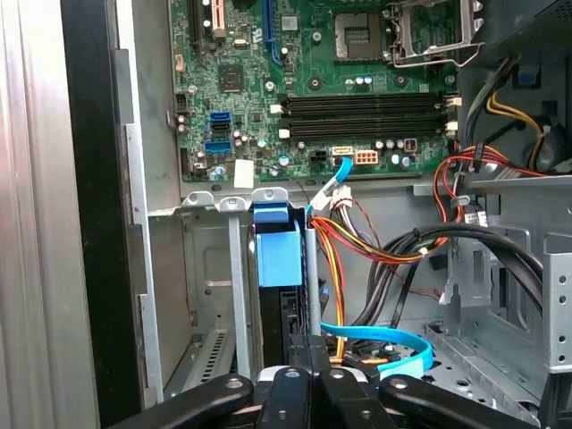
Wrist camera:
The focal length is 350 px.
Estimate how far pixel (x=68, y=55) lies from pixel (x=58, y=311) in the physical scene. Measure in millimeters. 275
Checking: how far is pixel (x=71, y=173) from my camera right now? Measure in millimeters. 329
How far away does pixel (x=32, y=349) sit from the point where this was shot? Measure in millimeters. 336
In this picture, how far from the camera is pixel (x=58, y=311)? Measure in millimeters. 335
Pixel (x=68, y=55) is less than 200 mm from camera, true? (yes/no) Yes.
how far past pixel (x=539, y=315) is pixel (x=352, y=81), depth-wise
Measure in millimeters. 81
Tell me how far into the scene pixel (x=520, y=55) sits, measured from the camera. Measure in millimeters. 299
